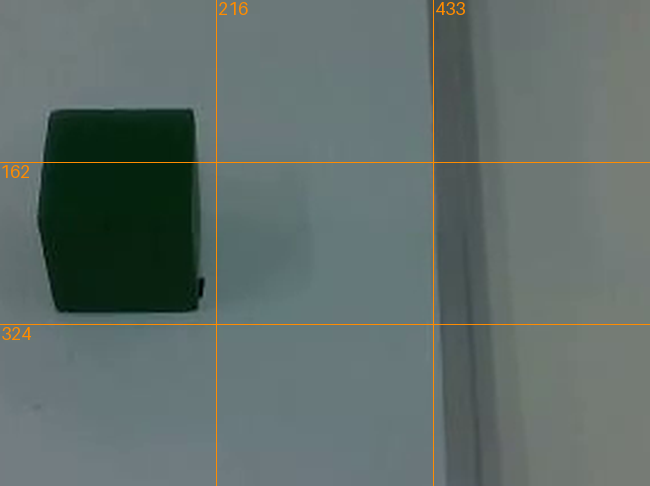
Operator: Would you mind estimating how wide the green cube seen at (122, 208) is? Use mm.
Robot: ~50 mm.
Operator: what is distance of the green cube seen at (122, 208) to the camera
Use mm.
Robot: ~430 mm.
